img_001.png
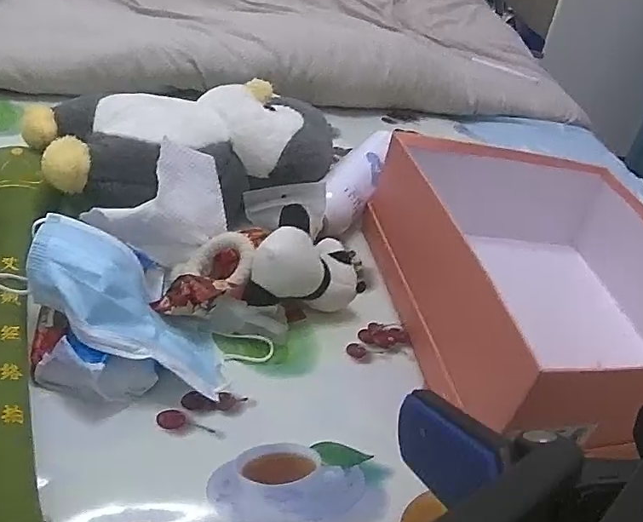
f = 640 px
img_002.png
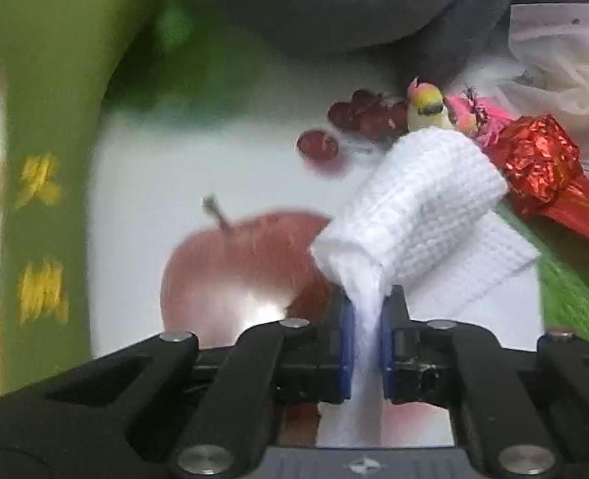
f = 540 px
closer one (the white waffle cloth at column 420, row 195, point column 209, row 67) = the white waffle cloth at column 420, row 195
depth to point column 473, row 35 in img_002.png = 25.5 cm
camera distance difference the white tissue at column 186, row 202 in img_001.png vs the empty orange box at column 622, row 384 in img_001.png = 12.1 cm
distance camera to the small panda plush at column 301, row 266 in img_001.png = 52.5 cm
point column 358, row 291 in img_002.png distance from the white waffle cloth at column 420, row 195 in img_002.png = 3.9 cm
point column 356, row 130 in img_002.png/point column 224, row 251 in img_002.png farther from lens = point column 356, row 130 in img_002.png
